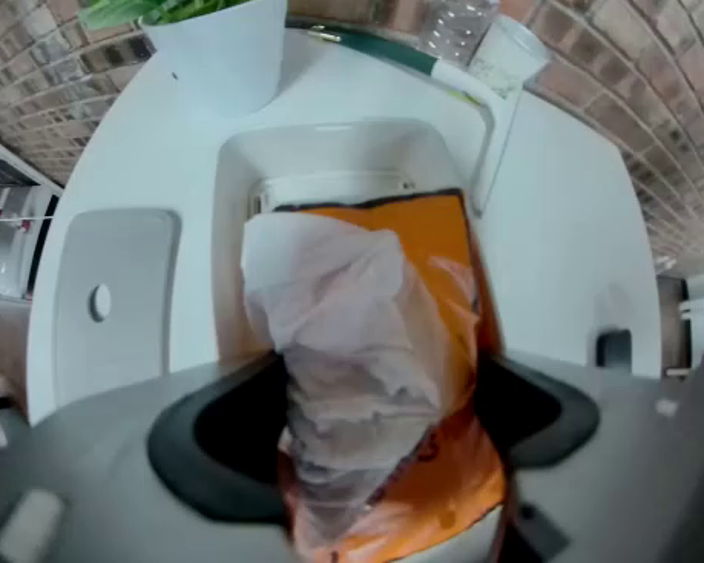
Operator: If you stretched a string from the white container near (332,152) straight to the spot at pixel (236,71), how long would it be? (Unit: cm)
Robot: 9.1 centimetres.
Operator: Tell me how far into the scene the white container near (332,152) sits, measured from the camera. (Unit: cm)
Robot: 15.5 centimetres.
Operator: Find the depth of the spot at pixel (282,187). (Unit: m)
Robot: 0.150 metres.
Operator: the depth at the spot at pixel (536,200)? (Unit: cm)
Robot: 17.7 centimetres.
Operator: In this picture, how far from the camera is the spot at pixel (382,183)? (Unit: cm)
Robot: 15.6 centimetres.
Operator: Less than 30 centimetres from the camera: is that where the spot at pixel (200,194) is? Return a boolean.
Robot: True
